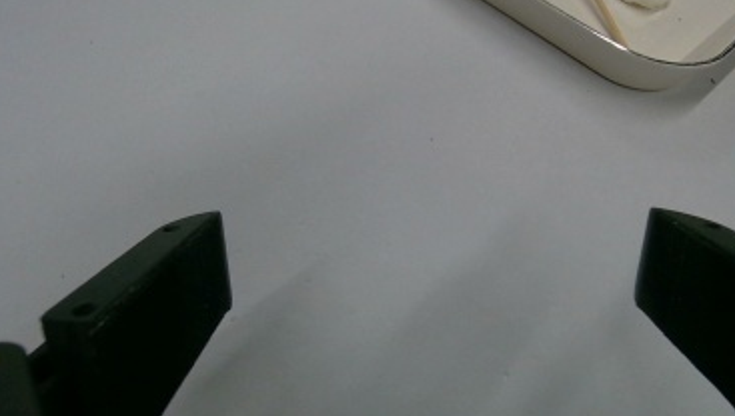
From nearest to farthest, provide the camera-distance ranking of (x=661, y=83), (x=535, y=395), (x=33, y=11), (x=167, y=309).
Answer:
(x=167, y=309), (x=535, y=395), (x=661, y=83), (x=33, y=11)

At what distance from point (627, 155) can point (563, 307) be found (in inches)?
2.69

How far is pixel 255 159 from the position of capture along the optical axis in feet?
0.482

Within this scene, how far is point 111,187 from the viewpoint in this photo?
0.139 m

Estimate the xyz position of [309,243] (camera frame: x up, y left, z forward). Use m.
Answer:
(-0.010, 0.017, 0.131)

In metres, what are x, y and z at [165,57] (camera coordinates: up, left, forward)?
(0.059, 0.079, 0.171)

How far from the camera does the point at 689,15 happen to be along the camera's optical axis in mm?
197

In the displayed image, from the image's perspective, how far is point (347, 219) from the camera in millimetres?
136

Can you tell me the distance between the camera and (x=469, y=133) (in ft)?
0.512

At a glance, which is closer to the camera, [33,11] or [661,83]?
[661,83]

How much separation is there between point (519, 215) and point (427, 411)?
6.7cm

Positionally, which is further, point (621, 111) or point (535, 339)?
point (621, 111)

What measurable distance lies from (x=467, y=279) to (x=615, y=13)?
158 mm

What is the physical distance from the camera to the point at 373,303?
0.122m

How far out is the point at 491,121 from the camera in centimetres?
16.0

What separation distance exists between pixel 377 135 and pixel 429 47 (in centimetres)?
5.4

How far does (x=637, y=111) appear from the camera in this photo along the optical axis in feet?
0.541

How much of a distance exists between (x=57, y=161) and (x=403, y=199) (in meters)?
0.113

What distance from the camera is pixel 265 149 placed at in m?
0.149

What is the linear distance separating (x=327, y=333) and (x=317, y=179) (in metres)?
0.050

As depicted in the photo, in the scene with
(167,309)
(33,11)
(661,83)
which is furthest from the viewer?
(33,11)

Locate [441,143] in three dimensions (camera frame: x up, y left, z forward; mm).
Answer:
(23, -26, 153)

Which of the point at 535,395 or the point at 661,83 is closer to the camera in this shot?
the point at 535,395
